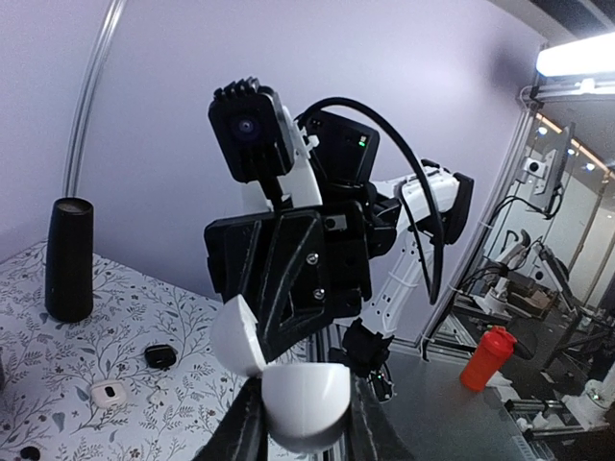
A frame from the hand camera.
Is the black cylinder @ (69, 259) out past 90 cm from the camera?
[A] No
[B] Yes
A
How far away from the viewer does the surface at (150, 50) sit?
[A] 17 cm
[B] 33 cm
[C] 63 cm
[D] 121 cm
C
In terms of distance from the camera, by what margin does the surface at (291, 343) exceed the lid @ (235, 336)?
3 cm
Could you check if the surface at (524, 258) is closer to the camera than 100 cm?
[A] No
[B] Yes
B
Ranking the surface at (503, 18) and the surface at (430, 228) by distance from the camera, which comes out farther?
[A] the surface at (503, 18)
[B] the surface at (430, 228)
A
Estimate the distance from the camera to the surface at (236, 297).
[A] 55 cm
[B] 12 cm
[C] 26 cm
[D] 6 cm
B
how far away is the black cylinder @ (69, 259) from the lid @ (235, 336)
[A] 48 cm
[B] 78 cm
A
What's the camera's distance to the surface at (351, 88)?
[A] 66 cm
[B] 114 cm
A
